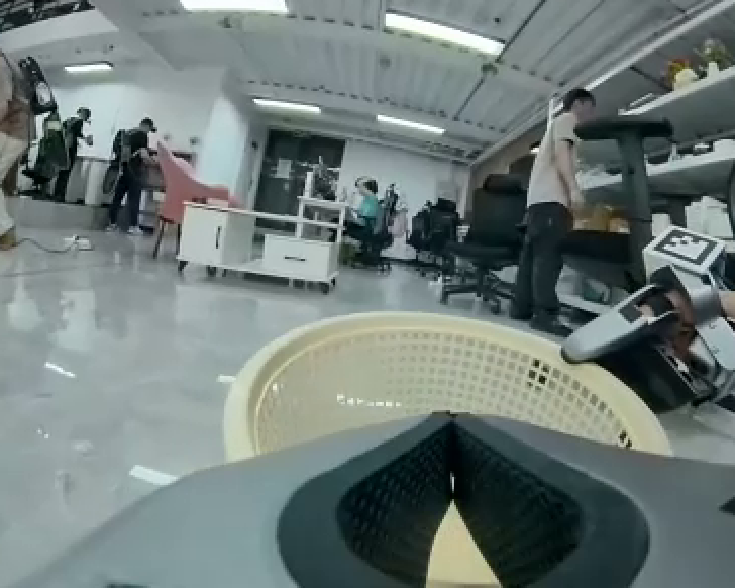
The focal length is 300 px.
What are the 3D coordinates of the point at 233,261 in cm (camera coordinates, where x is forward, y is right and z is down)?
(199.9, -87.9, -19.7)

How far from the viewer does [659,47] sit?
914 mm

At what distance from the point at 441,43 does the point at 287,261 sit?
3.175 metres

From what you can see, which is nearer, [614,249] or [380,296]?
[614,249]

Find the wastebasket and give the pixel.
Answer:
(390,378)

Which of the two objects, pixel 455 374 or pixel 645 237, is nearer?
pixel 455 374

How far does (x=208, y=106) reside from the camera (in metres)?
4.226

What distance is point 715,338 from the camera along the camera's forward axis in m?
0.138

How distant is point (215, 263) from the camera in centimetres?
186.4

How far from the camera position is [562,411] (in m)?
0.225

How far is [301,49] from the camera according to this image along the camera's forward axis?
364.9cm

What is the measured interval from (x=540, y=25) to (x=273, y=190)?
4.962 meters

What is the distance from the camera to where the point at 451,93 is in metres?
4.102

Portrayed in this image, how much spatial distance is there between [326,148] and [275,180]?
1.114 m

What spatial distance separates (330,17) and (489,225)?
10.205ft

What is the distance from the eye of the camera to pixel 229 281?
191.1cm

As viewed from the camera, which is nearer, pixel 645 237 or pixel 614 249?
pixel 645 237

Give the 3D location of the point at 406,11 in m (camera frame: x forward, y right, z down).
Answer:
(2.471, 0.239, -2.989)
